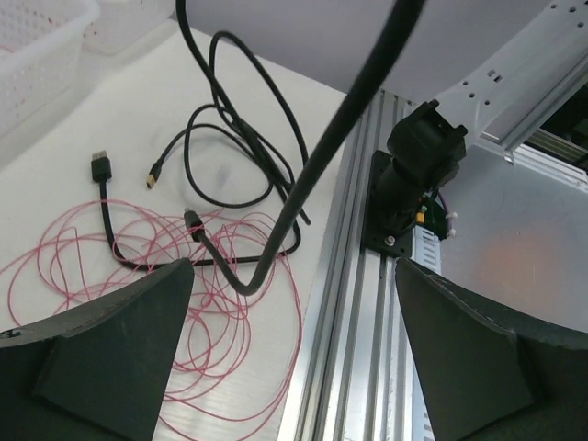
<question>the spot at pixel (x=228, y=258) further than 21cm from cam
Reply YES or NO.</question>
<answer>YES</answer>
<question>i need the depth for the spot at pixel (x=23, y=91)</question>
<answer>37.0cm.</answer>
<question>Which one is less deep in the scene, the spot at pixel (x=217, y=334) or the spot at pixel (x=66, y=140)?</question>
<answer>The spot at pixel (x=217, y=334) is the nearer one.</answer>
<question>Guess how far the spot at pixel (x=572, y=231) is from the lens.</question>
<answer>It's roughly 63.8cm from the lens.</answer>
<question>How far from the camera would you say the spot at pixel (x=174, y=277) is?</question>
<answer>I'd say 12.9cm.</answer>
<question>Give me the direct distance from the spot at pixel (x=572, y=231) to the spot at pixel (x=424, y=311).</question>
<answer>About 69.1cm, straight-line.</answer>
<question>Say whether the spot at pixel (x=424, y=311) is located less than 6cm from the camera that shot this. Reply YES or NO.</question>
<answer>NO</answer>
